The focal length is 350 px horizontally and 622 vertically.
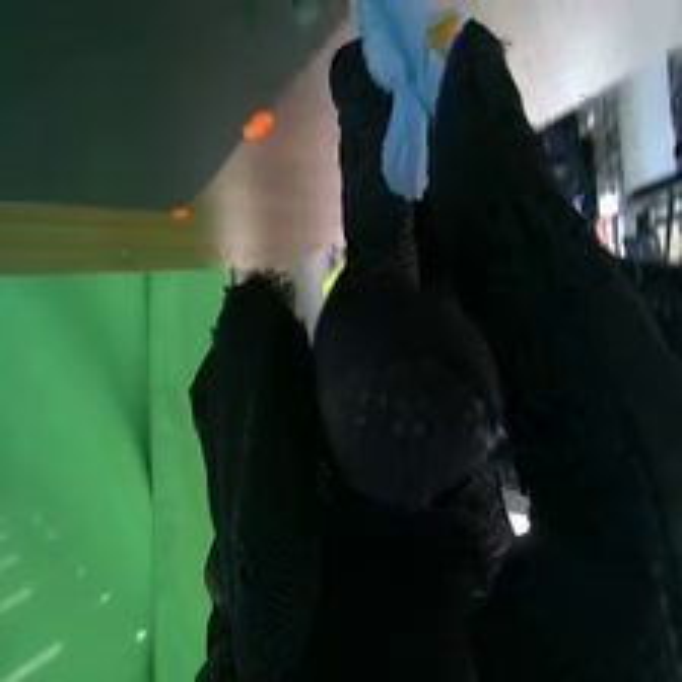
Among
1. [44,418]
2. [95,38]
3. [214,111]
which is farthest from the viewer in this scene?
[44,418]

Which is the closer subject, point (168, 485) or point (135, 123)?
point (135, 123)

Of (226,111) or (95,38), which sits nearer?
(95,38)

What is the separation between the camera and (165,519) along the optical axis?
1.160 meters

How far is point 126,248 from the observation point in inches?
12.86

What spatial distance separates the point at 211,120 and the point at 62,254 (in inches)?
7.71

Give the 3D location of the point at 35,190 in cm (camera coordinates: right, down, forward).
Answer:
(-19.3, -5.2, 21.2)

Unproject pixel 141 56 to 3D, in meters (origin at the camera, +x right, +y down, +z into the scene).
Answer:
(-0.092, -0.072, 0.155)

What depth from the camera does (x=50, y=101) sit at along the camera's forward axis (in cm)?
16.2

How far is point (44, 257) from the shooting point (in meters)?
0.294

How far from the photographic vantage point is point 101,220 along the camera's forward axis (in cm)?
26.8

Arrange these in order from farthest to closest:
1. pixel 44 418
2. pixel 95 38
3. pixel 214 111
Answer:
pixel 44 418 → pixel 214 111 → pixel 95 38

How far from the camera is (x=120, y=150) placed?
0.674ft

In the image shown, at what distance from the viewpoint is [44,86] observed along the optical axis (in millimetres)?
154

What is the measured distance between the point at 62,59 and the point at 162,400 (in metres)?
1.168

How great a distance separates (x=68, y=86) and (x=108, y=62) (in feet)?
0.073

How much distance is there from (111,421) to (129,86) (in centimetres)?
111.7

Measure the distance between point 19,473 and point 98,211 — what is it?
951 mm

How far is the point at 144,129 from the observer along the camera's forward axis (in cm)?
19.6

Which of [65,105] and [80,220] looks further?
[80,220]

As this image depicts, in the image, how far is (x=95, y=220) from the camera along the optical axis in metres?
0.265

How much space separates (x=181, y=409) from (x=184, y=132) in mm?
1142

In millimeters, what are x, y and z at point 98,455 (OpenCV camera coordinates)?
(-745, 199, 1036)
